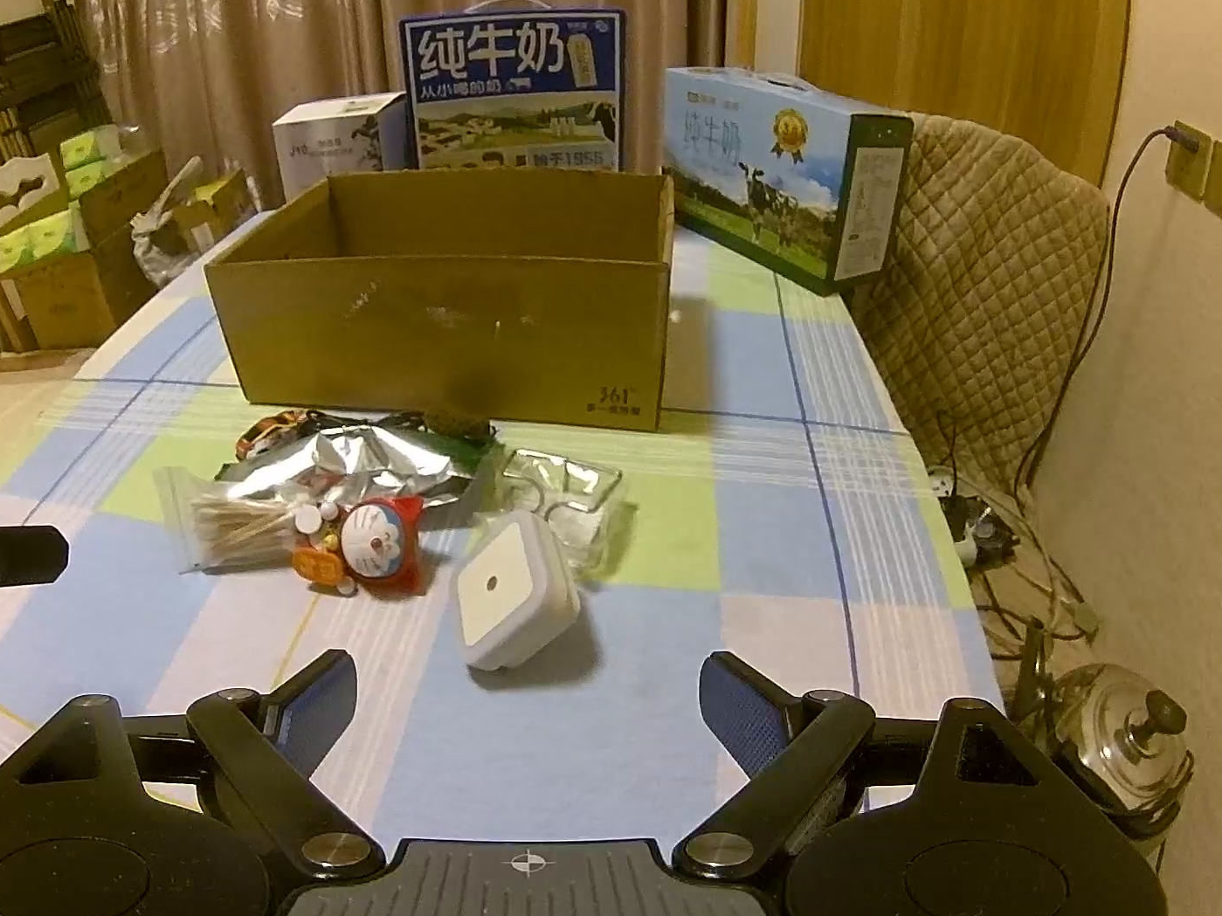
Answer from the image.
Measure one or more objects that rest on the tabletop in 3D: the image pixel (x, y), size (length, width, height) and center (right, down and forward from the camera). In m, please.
1. white square box: [517, 593], [0.063, 0.052, 0.060], [-0.048, 0.069, 0.308] m
2. red Doraemon toy: [378, 539], [0.049, 0.030, 0.045], [-0.121, 0.049, 0.338] m

